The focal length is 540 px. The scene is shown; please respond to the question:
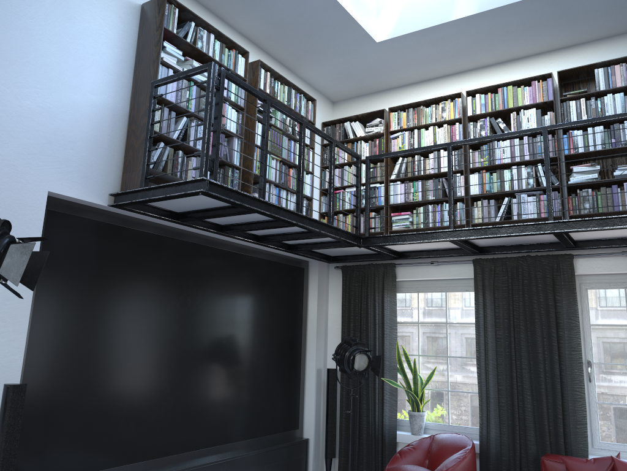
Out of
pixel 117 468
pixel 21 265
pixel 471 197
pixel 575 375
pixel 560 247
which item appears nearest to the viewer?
pixel 21 265

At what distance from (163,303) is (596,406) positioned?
3945 millimetres

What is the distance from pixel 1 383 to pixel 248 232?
247 cm

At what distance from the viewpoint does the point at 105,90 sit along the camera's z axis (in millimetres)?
4064

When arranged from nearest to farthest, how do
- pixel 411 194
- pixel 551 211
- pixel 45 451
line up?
pixel 45 451 < pixel 551 211 < pixel 411 194

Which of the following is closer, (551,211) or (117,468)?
(117,468)

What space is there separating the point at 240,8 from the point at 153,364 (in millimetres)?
3273

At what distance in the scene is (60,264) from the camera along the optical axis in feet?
12.3

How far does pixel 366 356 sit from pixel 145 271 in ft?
7.46

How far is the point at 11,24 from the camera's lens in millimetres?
3499

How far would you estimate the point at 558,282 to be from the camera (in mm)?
5101

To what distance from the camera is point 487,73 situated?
5.99 meters

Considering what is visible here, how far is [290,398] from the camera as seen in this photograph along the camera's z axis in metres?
5.84

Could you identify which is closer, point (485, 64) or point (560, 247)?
point (560, 247)

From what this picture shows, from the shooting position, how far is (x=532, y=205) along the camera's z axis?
17.0 feet

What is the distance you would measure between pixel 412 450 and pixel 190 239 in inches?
113

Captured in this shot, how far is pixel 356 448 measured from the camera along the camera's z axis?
5.76 m

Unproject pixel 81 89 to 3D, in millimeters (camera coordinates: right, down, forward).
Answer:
(-1664, -890, 3886)

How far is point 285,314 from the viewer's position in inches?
232

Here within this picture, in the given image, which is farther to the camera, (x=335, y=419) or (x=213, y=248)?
(x=335, y=419)

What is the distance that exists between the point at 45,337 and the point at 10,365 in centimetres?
34

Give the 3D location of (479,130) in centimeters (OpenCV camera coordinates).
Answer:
(172, -86, 562)

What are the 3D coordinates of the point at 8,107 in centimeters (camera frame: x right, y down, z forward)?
(-193, -67, 343)
